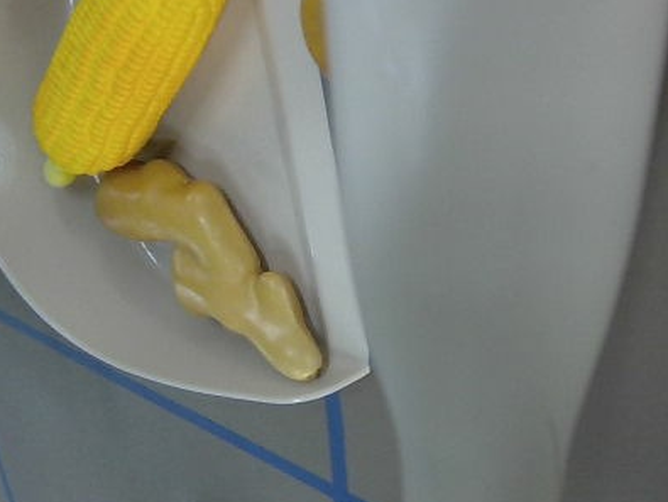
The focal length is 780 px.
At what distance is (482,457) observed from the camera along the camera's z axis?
0.137 m

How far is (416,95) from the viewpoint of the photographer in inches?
5.28

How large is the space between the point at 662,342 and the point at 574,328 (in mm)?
121

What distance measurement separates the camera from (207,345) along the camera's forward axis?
384 mm

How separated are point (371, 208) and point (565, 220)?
3.7 cm

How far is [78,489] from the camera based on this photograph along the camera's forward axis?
629 millimetres

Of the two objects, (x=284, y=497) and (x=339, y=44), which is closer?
(x=339, y=44)

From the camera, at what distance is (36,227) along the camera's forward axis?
38.6 centimetres

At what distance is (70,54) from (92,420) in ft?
1.039

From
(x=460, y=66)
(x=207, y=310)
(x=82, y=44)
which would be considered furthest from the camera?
(x=207, y=310)

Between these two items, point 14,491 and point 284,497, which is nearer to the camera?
point 284,497

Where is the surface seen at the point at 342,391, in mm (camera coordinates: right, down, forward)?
(4, 66, 373)

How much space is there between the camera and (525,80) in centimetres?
13.3

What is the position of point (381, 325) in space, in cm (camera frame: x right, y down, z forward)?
(0.9, 1.4, 15.2)

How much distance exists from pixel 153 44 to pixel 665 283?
0.666ft

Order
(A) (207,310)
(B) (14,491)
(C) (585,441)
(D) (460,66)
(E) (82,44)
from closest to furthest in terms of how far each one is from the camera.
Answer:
(D) (460,66) < (C) (585,441) < (E) (82,44) < (A) (207,310) < (B) (14,491)

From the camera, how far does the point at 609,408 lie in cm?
27.5

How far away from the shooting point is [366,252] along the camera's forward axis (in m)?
0.151

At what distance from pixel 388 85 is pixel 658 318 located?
15.6cm

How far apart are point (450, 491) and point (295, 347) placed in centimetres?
20.3

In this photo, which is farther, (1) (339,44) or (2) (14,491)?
(2) (14,491)

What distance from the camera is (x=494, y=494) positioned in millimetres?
135

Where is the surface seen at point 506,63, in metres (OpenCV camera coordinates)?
(0.030, -0.032, 0.131)
